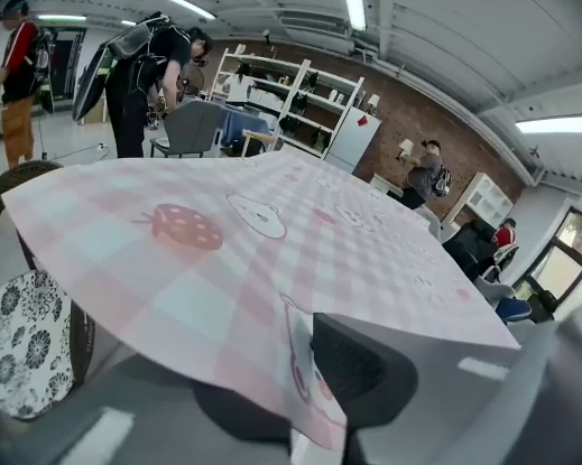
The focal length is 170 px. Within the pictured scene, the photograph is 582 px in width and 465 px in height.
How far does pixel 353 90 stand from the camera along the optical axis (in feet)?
6.796

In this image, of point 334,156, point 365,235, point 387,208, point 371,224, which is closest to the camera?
point 365,235

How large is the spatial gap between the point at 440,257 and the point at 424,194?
6.656 feet

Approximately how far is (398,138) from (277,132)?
210.8 cm

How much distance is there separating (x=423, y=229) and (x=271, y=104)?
3.046 m

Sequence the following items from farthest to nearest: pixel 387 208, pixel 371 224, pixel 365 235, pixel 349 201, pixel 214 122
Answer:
pixel 214 122 > pixel 387 208 > pixel 349 201 > pixel 371 224 > pixel 365 235

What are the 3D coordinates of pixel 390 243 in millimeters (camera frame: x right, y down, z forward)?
(184, 21, 283)

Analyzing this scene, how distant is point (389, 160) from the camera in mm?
2609

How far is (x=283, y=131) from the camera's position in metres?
2.678

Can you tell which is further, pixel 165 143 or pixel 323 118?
pixel 323 118

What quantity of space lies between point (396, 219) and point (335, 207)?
289 mm

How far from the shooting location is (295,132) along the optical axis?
2850 millimetres

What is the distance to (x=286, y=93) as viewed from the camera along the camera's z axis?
250.7 cm

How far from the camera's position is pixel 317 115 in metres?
2.700

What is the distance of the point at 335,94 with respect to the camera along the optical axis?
2093mm

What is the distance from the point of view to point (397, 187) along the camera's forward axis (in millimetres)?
2490

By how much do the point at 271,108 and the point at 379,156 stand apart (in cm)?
206.9

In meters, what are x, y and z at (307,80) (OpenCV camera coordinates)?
(0.241, -2.437, 2.149)

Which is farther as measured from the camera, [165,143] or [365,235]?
[165,143]

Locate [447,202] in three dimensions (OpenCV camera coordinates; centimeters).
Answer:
(290.2, -57.3, 240.5)

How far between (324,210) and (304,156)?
405 mm

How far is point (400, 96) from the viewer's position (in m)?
2.086
